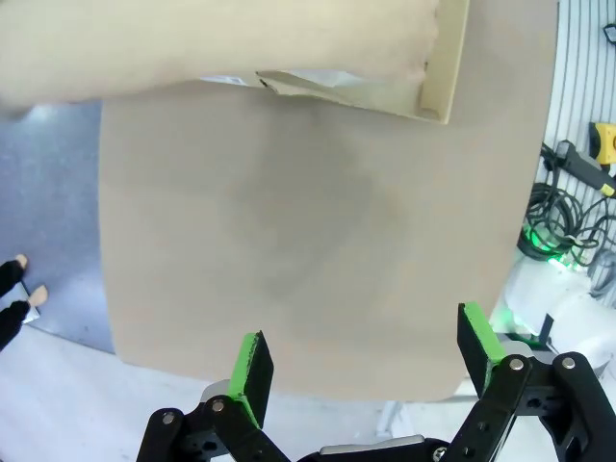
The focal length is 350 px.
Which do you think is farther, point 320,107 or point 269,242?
point 269,242

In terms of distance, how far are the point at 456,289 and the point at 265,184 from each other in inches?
12.16

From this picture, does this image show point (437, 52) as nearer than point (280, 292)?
Yes

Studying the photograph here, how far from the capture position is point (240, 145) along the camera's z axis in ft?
1.338

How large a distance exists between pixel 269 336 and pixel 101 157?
0.348 m

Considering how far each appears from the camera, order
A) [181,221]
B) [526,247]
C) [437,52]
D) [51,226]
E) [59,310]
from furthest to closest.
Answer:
[59,310]
[51,226]
[526,247]
[181,221]
[437,52]

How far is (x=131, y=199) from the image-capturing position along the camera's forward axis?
42.6 cm

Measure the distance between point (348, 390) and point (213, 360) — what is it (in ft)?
0.737

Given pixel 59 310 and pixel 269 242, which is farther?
pixel 59 310

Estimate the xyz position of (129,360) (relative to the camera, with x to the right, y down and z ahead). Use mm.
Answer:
(-307, 209, 513)

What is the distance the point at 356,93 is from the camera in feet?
1.279

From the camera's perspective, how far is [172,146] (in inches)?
15.97

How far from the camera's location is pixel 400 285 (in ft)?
1.553

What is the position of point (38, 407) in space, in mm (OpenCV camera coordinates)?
(-2040, 1278, 1807)

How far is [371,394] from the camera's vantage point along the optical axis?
1.775ft

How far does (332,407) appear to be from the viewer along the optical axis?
1.753 meters

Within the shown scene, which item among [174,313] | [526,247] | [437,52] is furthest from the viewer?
[526,247]

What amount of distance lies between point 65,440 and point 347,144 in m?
2.980

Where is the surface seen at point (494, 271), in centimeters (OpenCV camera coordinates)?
(27.4, 5.2, 47.1)

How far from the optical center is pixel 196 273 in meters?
0.461

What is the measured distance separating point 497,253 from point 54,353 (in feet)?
7.429

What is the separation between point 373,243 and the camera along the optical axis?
452mm

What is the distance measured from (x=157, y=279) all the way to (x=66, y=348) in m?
1.758
